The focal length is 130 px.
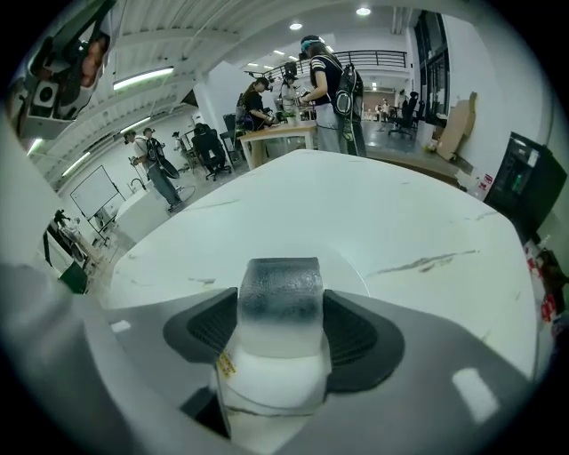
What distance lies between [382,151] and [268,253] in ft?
8.54

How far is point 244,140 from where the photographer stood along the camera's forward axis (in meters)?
1.52

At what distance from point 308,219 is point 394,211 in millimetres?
135

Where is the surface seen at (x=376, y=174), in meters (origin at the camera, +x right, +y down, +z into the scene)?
(0.211, -0.112, 0.256)

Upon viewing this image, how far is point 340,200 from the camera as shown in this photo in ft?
0.70

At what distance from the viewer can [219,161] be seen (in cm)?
305.0

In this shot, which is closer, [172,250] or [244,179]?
[172,250]

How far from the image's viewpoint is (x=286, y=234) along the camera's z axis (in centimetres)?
18.3

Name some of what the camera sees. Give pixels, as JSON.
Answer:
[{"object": "tiny yellow tag", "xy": [226, 364]}, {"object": "pale plate", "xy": [353, 274]}]

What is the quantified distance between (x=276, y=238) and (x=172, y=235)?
22.9 cm

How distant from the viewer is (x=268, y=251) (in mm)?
168

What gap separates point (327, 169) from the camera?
307 mm

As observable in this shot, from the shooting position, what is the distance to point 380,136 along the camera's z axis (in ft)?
7.85

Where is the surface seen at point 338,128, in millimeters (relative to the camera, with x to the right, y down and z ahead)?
(478, -820, 959)

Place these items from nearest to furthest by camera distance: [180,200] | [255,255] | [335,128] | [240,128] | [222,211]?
[255,255]
[222,211]
[335,128]
[240,128]
[180,200]

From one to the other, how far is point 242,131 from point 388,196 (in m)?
1.99

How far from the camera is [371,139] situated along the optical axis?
2247 mm

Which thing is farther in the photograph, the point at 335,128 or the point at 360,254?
the point at 335,128
